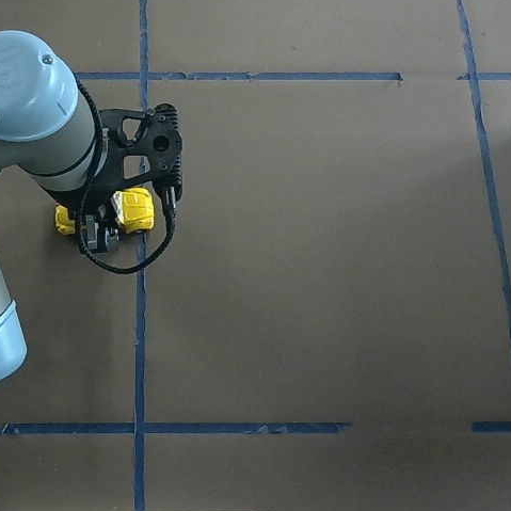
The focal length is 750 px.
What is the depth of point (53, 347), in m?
0.786
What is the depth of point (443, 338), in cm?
79.1
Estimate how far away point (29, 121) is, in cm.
50.9
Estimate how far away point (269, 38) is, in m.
0.921
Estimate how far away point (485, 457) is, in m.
0.753
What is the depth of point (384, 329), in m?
0.794
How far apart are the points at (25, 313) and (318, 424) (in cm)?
32.5
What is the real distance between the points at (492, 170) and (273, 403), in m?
0.369
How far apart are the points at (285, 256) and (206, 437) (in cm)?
20.8
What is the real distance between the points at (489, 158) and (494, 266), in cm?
12.5
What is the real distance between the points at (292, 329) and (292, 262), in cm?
7.1
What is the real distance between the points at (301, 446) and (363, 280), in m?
0.188
